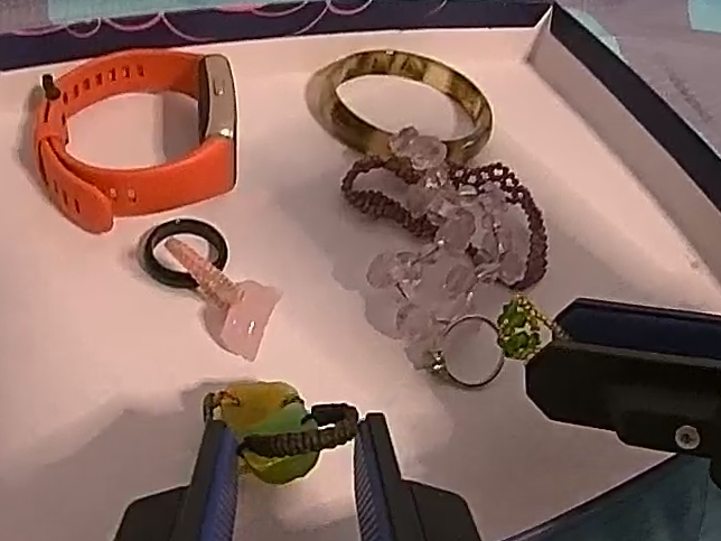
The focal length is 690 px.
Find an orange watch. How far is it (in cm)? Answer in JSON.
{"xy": [94, 195], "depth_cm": 17.3}
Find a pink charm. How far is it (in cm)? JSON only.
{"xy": [250, 301], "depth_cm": 16.7}
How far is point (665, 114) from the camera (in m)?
0.225
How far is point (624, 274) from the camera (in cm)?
20.3
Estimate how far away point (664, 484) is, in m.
0.154
